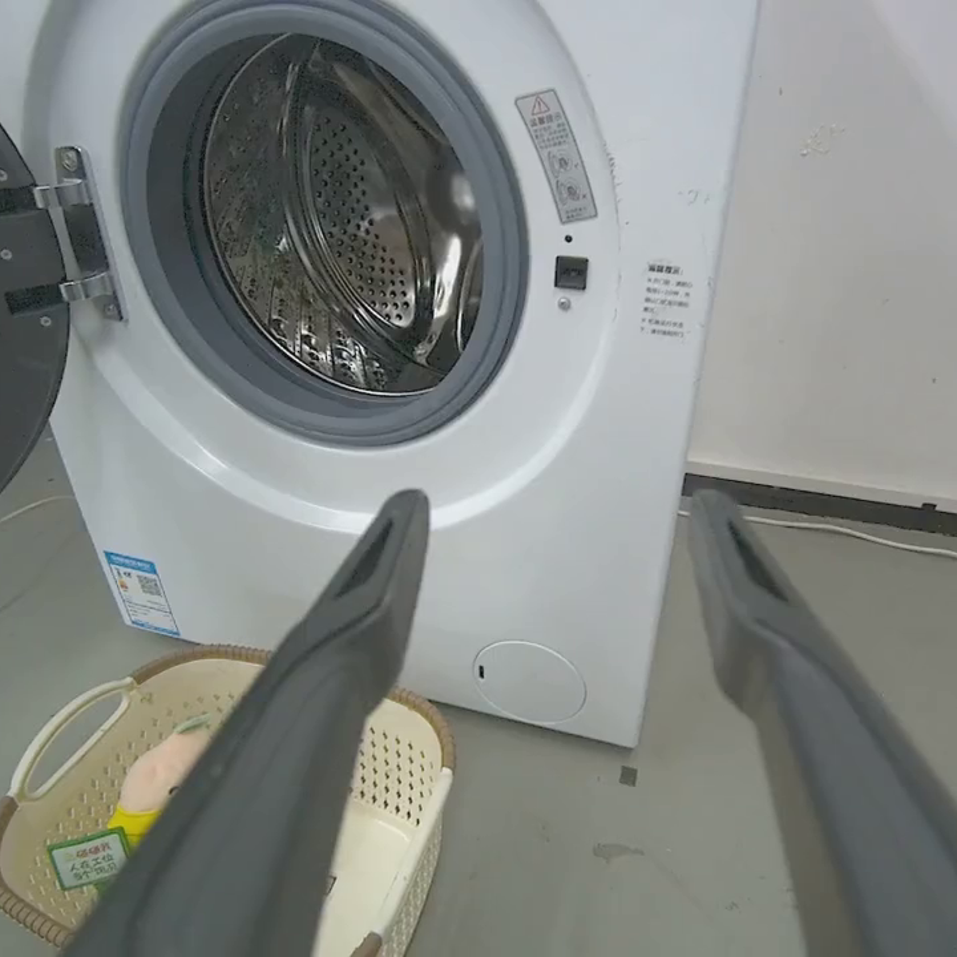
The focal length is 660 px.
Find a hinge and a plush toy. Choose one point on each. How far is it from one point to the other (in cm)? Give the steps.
Hinge: at (68, 197), depth ≈ 50.3 cm
Plush toy: at (162, 766), depth ≈ 46.5 cm
Gap in the image plane ≈ 44.1 cm
Depth gap = 50.3 − 46.5 = 3.8 cm
Distance = √(gap in the image plane² + depth gap²) = √(44.1² + 3.8²) = 44.3 cm
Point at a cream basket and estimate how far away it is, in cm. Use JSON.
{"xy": [198, 679], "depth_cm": 57.0}
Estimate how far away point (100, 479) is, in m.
0.642
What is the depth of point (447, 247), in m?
0.832
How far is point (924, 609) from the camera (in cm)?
87.3
